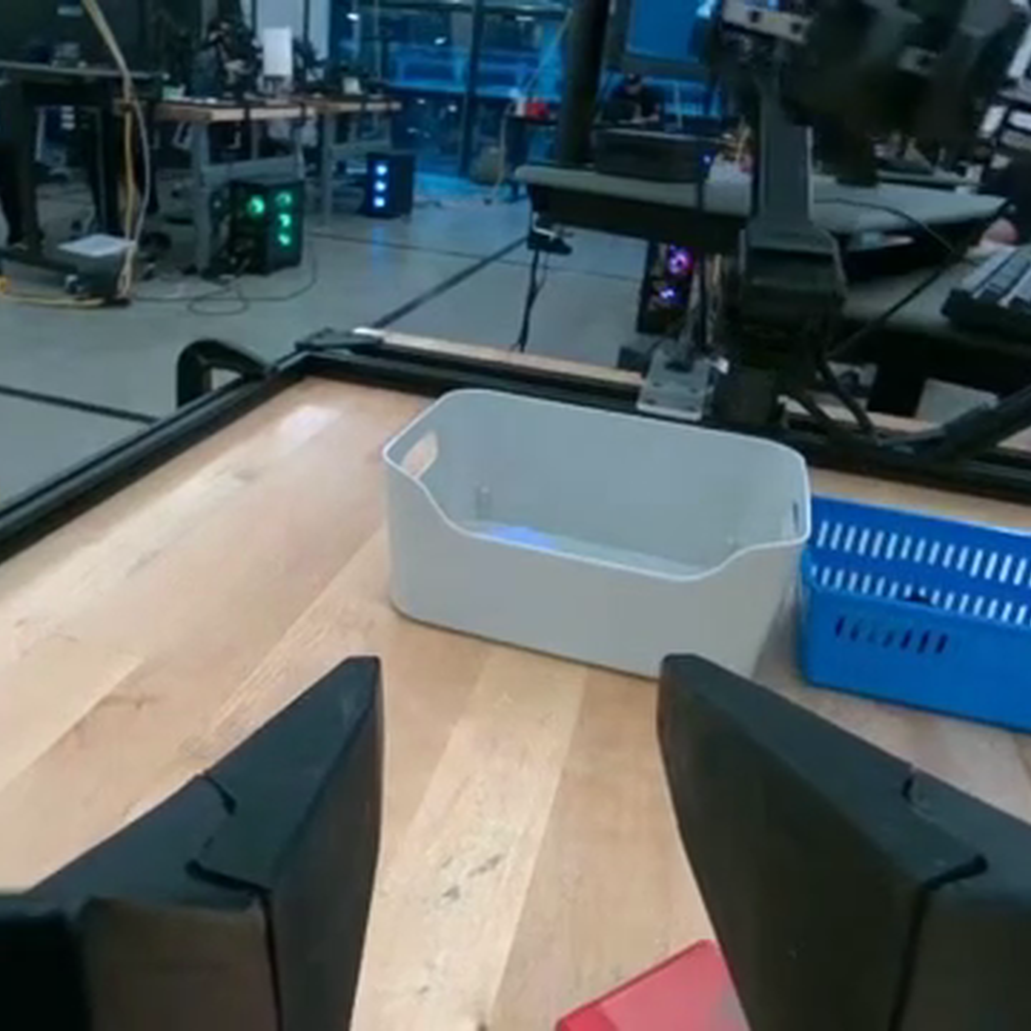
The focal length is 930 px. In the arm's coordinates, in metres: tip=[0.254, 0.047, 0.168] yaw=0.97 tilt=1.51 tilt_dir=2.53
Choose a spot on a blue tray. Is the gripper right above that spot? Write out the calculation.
Blue tray: at (986, 625)
Going straight down, the gripper lands: below the image
Gap right in the image ~ 0.232 m
Gap up in the image ~ 0.243 m
Image right, in the arm's axes = (cos(yaw), sin(yaw)) = (cos(0.97), sin(0.97)) = (0.565, 0.825)
Image up, in the arm's axes = (-sin(yaw), cos(yaw)) = (-0.825, 0.565)
Move = gap right * image right + gap up * image up = 0.232 * (0.565, 0.825) + 0.243 * (-0.825, 0.565) = (-0.069, 0.329) m
New position = tip + move = (0.254, 0.047) + (-0.069, 0.329) = (0.185, 0.376) m
Distance to move = sqrt((-0.069)**2 + 0.329**2) = 0.336 m
Lined up (within 0.02 m)? 0.336 >= 0.02, so no
